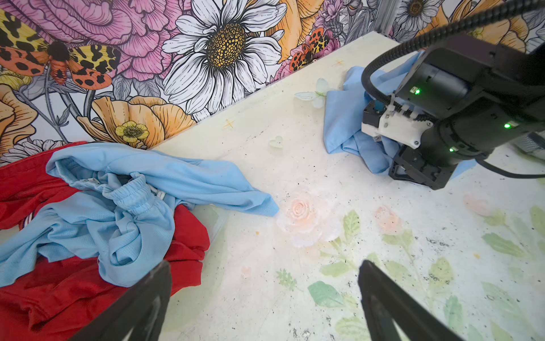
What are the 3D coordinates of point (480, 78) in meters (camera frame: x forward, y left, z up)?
(0.181, -0.203, 0.076)

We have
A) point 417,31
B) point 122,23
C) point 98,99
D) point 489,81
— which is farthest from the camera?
point 417,31

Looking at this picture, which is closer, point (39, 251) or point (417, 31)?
point (39, 251)

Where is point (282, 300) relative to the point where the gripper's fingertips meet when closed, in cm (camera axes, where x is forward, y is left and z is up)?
(19.6, -2.5, -14.3)

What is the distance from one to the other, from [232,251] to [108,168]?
26.5 cm

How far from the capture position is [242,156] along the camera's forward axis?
0.433 meters

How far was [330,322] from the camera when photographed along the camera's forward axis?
0.272 meters

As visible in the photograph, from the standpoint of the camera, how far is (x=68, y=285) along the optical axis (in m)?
0.218

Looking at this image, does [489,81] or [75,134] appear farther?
[75,134]

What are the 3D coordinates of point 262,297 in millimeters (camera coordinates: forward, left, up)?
(295, 6, -191)

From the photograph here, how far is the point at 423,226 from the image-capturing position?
0.324 metres

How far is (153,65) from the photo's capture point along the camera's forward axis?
15.19 inches

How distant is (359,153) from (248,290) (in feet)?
1.047

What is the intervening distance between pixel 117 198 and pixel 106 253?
0.062 metres

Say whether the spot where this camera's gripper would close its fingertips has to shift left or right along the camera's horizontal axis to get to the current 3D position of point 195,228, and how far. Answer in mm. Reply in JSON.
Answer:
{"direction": "left", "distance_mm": 113}

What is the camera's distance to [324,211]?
1.159 feet

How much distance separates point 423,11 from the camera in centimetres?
57.1

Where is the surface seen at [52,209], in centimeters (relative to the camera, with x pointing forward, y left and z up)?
(24.8, 27.8, -5.5)

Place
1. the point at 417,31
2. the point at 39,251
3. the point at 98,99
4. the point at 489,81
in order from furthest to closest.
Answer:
the point at 417,31, the point at 98,99, the point at 39,251, the point at 489,81

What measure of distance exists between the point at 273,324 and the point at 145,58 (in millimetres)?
485

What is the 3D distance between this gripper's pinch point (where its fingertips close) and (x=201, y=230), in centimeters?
24.6

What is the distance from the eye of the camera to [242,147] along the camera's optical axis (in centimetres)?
44.8

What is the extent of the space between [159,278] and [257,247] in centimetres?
26.5

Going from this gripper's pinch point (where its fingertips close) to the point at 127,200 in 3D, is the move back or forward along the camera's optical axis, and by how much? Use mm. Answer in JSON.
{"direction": "forward", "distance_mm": 162}

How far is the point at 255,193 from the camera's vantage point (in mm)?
346

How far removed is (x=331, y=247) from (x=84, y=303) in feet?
1.088
